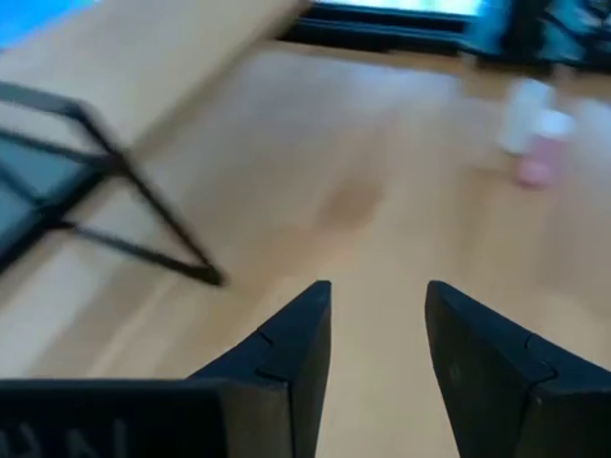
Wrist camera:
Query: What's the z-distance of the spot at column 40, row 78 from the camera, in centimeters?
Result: 30.5 centimeters
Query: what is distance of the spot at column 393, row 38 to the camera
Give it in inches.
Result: 20.6 inches
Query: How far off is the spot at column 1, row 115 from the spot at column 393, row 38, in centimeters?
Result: 43.0 centimeters
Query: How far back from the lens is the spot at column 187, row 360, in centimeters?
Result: 30.6 centimeters
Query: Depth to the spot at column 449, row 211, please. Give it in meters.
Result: 0.348 meters
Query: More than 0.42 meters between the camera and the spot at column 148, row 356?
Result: No
